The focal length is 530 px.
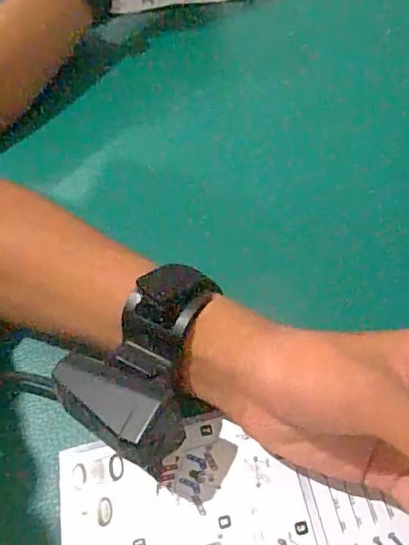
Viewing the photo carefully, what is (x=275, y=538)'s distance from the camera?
23.6cm

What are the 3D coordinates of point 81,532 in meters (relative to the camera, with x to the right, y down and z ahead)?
(-0.059, 0.126, 0.253)

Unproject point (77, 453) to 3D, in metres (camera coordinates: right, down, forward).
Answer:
(-0.066, 0.096, 0.278)

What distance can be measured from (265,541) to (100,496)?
85 mm

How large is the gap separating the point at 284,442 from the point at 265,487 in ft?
0.100

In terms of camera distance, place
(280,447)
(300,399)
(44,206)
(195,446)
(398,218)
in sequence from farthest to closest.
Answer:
(398,218) → (44,206) → (195,446) → (280,447) → (300,399)

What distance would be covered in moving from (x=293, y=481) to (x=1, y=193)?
0.233 metres

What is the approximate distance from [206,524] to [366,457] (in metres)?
0.085

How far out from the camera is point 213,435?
273 millimetres

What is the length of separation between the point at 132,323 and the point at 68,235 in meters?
0.079

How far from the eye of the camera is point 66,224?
0.316 metres

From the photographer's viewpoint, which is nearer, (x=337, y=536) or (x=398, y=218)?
(x=337, y=536)

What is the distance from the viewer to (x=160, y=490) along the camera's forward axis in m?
0.260

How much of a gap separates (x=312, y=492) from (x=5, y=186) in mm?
247

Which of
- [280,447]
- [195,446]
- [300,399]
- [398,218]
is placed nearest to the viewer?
[300,399]

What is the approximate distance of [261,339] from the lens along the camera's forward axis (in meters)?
0.234

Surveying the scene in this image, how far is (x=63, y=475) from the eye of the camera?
272 mm

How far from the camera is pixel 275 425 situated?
237 millimetres

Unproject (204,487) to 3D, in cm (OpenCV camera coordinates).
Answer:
(0.0, 10.8, 25.8)

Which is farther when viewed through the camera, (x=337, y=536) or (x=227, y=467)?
(x=227, y=467)

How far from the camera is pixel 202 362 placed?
249 millimetres

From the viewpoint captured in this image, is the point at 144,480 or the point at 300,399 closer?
the point at 300,399

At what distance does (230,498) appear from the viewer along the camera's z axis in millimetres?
252
